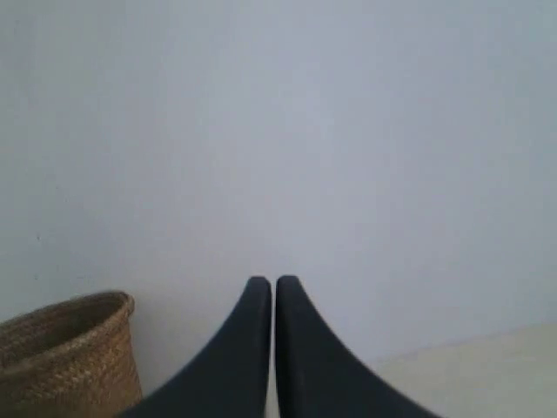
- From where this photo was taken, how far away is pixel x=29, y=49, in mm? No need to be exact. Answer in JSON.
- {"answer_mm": 620}
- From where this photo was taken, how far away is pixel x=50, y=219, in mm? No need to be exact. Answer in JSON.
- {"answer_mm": 663}
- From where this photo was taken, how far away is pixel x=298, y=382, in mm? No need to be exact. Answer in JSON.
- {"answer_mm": 69}
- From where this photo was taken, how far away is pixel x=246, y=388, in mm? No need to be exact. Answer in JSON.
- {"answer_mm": 66}
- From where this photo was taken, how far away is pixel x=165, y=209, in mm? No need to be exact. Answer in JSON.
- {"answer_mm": 656}
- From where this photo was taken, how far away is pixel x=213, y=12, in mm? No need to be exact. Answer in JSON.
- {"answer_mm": 607}
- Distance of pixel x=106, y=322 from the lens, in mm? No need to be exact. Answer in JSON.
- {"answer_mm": 522}
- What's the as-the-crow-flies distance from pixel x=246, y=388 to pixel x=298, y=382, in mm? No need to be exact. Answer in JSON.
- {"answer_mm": 8}
